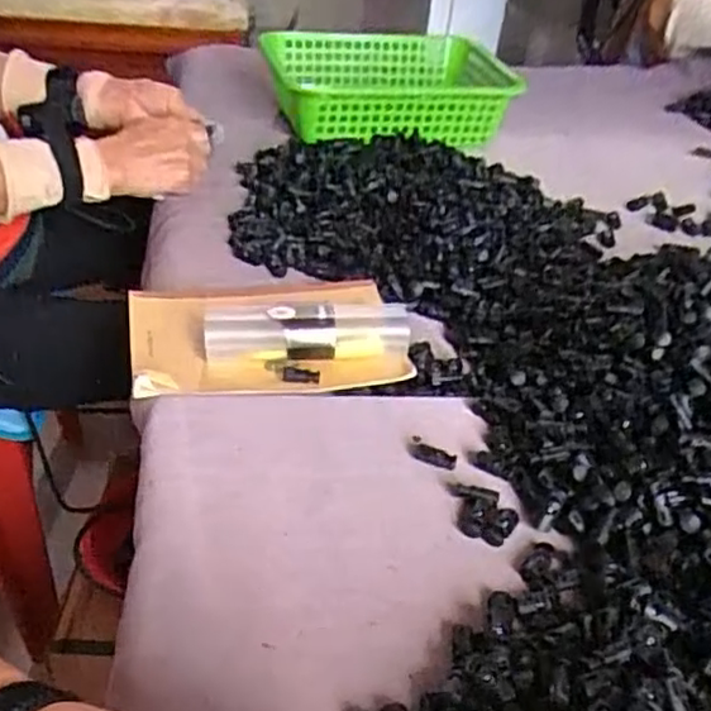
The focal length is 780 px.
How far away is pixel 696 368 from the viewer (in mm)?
531

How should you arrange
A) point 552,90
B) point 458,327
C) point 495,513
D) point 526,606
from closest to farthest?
point 526,606 < point 495,513 < point 458,327 < point 552,90

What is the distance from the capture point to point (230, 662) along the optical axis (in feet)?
1.239

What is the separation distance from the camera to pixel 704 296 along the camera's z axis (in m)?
0.592

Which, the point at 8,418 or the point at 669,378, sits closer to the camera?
the point at 669,378

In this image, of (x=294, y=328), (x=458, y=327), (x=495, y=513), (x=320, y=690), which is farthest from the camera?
(x=458, y=327)

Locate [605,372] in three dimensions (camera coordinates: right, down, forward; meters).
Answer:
(0.173, 0.015, 0.549)

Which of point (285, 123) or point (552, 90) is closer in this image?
point (285, 123)

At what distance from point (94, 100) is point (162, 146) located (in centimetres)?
17.6

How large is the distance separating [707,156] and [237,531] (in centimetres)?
90.8

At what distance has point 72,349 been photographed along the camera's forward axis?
0.829m

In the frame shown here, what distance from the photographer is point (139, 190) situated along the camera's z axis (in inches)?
33.33

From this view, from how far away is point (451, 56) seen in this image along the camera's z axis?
1.151 m

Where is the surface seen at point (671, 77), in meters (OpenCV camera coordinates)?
(0.500, -0.423, 1.350)

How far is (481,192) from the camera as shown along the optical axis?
2.731ft

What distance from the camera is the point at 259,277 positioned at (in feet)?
2.473

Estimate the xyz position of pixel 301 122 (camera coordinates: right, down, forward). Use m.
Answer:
(-0.064, -0.264, 0.992)

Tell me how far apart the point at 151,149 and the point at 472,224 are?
1.108 feet

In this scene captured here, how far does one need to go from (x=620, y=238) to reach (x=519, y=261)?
0.196m

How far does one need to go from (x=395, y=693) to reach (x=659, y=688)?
0.125m

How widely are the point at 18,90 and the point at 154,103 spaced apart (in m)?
0.183

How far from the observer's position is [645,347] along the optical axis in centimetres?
55.7

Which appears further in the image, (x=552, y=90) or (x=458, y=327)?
(x=552, y=90)
